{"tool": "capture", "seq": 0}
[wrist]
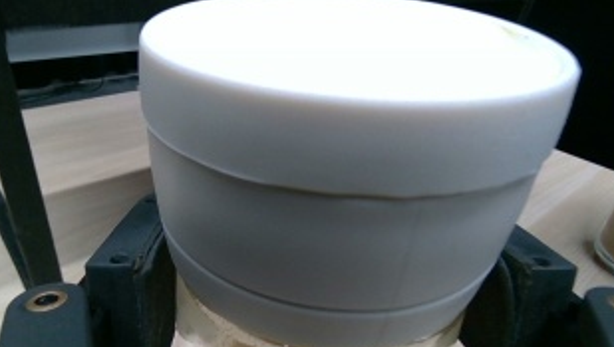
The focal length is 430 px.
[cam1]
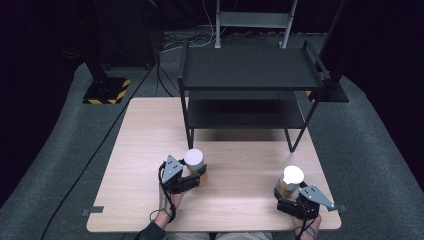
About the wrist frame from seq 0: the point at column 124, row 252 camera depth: 7 centimetres
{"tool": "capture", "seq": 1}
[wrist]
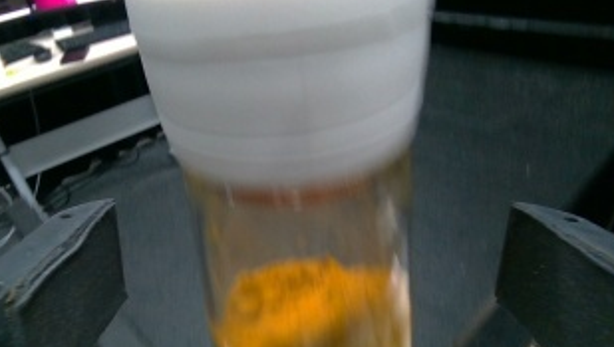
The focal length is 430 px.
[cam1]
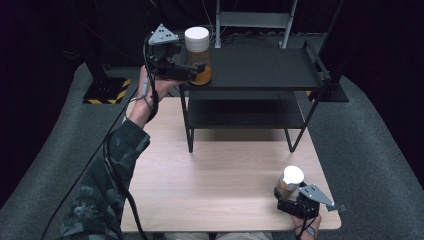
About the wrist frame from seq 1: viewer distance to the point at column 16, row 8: 154 centimetres
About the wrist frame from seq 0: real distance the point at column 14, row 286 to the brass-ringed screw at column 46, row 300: 21 centimetres
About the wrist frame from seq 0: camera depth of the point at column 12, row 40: 164 centimetres
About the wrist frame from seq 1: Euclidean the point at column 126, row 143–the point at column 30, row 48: 84 centimetres
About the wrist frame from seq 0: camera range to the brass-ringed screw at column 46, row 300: 6 centimetres
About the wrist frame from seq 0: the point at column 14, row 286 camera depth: 22 centimetres
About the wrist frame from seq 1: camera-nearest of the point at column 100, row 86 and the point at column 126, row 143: the point at column 100, row 86
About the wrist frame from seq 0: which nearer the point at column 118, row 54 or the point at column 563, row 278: the point at column 563, row 278
